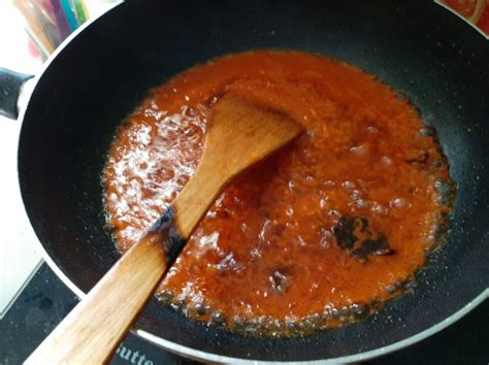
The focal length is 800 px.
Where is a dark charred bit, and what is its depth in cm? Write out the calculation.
Position in the image: (360, 238)
Opposite edges: (336, 225), (393, 254)
Size in pixels = √((393 − 336)² + (254 − 225)²) = 64 px
Real size ≈ 3.5 cm
Depth = focal length × real size ÷ size in pixels = 800 × 3.5 ÷ 64 = 43.8 cm
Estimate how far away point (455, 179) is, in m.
0.464
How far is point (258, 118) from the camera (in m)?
0.457
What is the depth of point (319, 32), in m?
0.519
